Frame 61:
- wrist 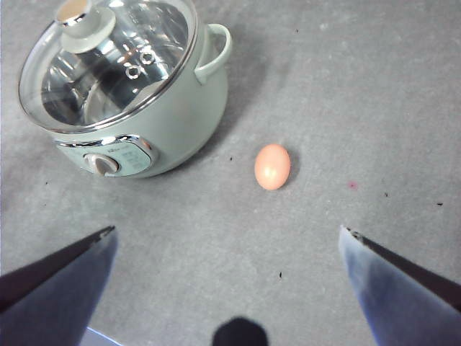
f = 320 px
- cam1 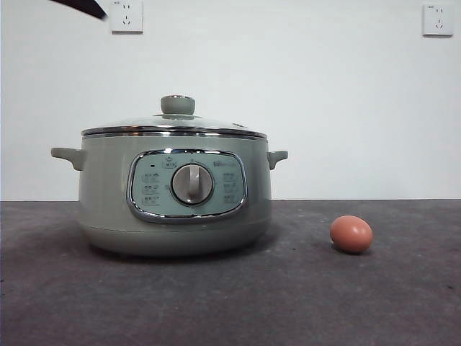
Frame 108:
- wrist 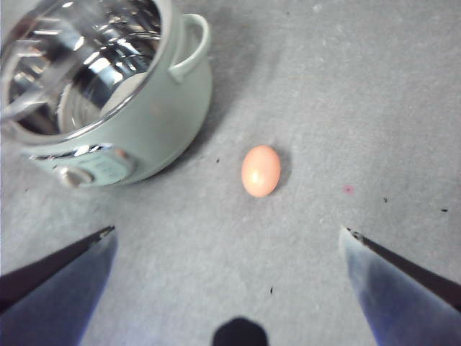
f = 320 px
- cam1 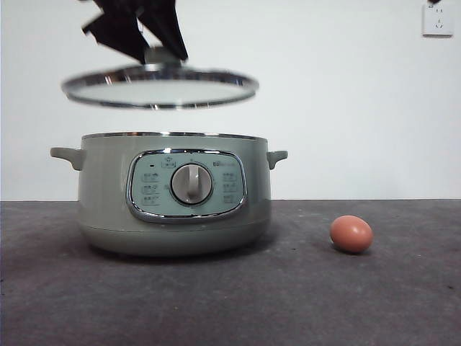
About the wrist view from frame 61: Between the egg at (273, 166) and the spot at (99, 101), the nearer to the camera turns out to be the egg at (273, 166).
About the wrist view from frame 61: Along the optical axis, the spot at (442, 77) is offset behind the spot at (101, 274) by 29.2 cm.
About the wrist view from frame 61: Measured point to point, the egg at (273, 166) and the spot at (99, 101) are 27.4 cm apart.
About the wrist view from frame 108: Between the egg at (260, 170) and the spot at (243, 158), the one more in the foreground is the egg at (260, 170).
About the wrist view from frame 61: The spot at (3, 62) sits 68.4 cm from the camera.
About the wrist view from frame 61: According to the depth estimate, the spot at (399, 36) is 44.7 cm from the camera.
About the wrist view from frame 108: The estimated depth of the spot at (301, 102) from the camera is 40.0 cm.
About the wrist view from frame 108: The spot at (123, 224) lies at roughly 41.0 cm from the camera.
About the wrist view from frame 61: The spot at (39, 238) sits 46.3 cm from the camera.
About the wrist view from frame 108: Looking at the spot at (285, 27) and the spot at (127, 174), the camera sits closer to the spot at (127, 174).
